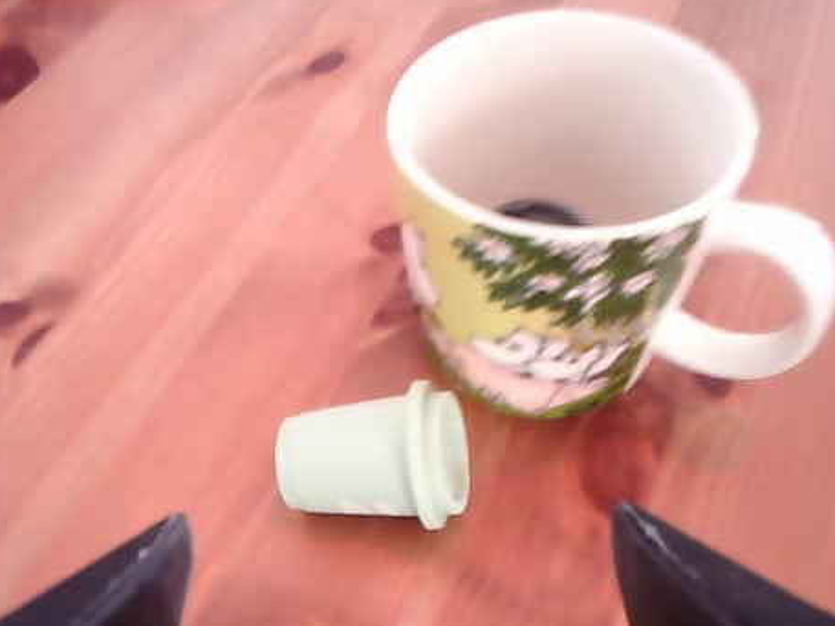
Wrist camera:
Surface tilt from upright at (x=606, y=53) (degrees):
26
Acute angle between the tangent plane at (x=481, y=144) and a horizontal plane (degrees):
75
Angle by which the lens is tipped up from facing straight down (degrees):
40
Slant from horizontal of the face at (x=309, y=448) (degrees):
22
